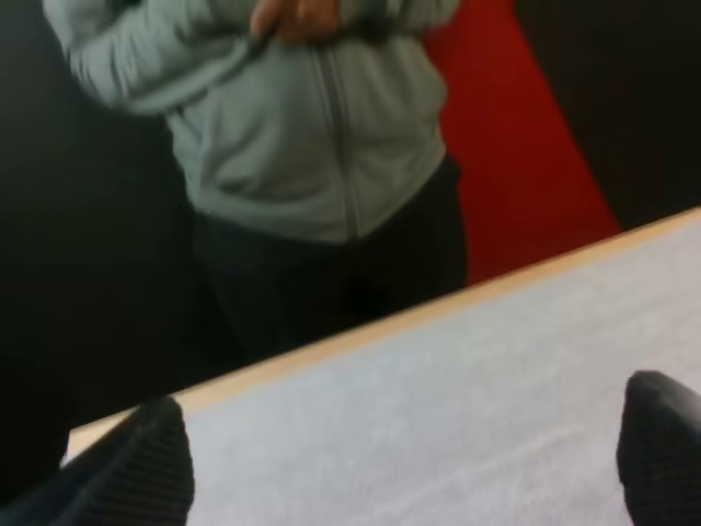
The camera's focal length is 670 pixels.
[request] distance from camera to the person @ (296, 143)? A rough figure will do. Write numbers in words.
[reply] Seventy-nine centimetres
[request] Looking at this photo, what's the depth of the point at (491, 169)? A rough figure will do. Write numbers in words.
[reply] One hundred twelve centimetres
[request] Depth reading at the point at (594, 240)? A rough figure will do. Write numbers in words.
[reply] One hundred twenty-four centimetres
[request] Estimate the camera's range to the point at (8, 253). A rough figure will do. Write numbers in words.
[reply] Ninety-two centimetres
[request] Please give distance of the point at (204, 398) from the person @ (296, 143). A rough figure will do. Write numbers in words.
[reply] Thirty-two centimetres
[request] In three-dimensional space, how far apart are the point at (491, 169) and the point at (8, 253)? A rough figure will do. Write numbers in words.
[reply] Seventy-four centimetres
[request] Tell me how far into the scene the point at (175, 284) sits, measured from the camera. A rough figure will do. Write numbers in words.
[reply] Ninety-eight centimetres
